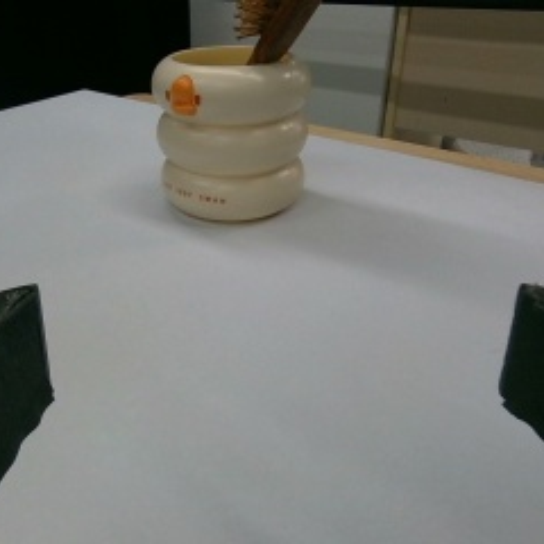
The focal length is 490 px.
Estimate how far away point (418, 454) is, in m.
0.180
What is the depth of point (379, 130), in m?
1.487
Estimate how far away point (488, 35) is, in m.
1.219
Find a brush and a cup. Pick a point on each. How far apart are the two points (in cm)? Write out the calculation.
Brush: pixel (277, 23), depth ~ 27.3 cm
Cup: pixel (232, 134), depth ~ 30.1 cm
Offset across the image ~ 6.0 cm
Depth offset = 30.1 - 27.3 = 2.8 cm
Straight-line distance = sqrt(offset across the image**2 + depth offset**2) = sqrt(6.0**2 + 2.8**2) = 6.6 cm
